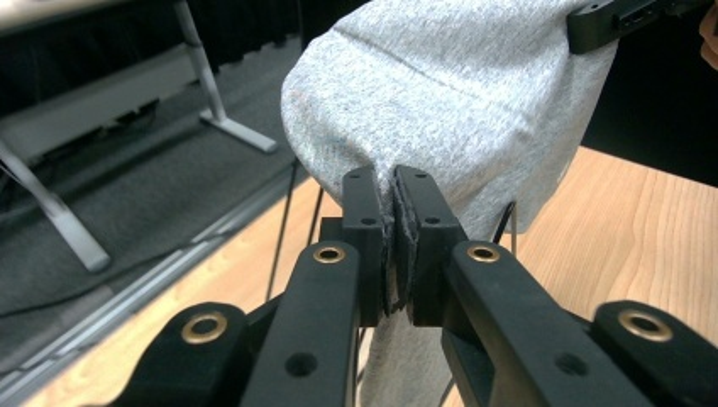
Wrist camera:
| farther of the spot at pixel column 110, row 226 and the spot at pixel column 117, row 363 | The spot at pixel column 110, row 226. |
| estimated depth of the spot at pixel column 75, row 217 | 1.33 m. |
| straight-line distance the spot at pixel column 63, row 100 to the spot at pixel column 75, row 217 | 0.42 m. |
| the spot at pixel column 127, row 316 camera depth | 1.07 m. |
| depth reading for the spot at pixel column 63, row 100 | 1.27 m. |
